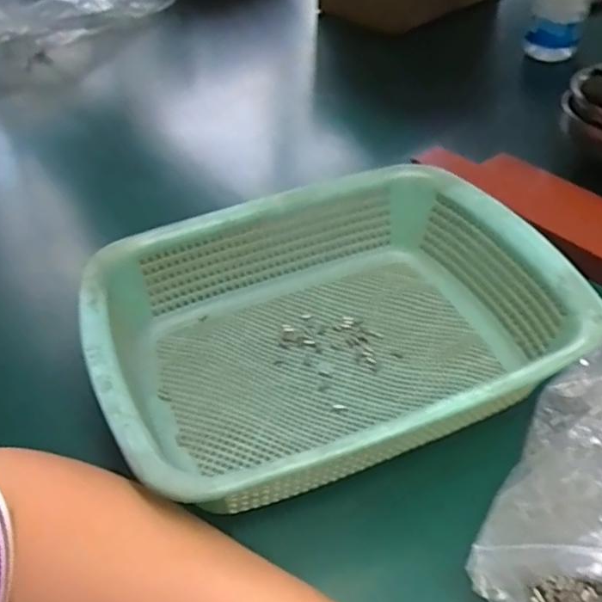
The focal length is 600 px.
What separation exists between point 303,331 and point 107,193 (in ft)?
3.326

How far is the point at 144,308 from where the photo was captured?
438 mm

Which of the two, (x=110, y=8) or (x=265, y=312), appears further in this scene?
(x=110, y=8)

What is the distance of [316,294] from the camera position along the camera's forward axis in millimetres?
491

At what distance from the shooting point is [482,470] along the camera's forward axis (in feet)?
1.254

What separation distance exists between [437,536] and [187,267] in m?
0.253

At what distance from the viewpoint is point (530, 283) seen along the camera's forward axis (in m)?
0.415

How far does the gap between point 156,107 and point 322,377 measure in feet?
3.014

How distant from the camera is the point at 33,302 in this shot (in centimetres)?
90.8

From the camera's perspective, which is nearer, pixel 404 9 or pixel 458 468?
pixel 458 468

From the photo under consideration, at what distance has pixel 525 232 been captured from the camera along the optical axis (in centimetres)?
40.1

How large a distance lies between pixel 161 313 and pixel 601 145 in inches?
18.38

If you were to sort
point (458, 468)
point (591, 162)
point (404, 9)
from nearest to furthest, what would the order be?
point (458, 468) < point (591, 162) < point (404, 9)

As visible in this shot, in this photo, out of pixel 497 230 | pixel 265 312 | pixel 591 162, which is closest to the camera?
pixel 497 230

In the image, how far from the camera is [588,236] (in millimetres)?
593

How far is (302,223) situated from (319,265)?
42 millimetres

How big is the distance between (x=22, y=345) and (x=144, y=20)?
1.906ft

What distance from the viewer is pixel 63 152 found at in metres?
1.189

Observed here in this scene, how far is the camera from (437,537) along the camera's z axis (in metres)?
0.355

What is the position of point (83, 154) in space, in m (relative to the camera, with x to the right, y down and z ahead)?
(-0.445, -0.300, 1.221)

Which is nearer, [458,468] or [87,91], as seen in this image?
[458,468]

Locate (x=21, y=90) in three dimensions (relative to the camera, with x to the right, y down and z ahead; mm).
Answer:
(-459, -346, 978)

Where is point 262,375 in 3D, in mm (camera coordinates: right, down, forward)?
(-28, 54, 431)
